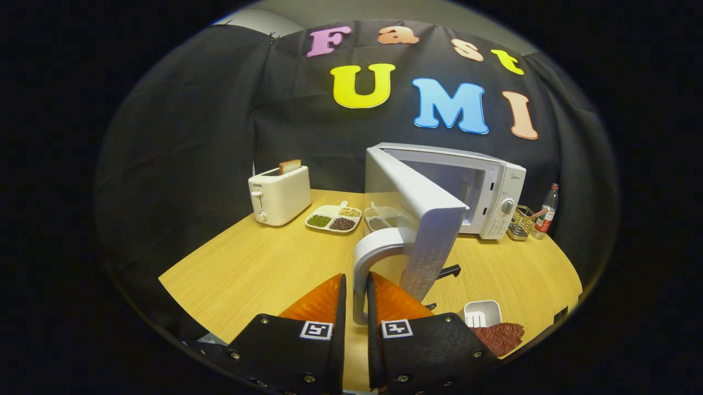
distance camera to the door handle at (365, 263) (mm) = 120
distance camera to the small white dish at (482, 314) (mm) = 193
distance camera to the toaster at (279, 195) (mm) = 473
